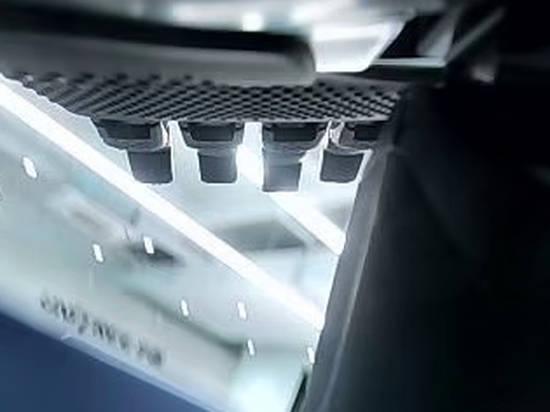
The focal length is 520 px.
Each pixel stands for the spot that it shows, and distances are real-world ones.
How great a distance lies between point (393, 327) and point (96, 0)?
42 millimetres

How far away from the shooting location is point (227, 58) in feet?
0.18

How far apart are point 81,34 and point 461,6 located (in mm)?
36

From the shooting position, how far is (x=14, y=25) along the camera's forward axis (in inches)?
2.04

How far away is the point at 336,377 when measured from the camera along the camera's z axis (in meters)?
0.06

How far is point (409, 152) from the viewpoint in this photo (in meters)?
0.05

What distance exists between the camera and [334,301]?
0.228 feet

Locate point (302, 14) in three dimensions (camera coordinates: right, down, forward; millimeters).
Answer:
(2, -17, 50)

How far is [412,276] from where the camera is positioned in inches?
2.08

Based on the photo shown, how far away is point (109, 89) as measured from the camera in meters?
0.07

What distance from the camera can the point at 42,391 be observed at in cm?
14.7

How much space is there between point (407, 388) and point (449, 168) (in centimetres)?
2.3

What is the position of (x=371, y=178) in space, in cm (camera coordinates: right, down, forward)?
(1.1, -0.3, 5.9)

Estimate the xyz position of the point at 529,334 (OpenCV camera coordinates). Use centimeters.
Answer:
(2.4, 1.2, 5.0)

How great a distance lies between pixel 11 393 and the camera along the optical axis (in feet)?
0.47
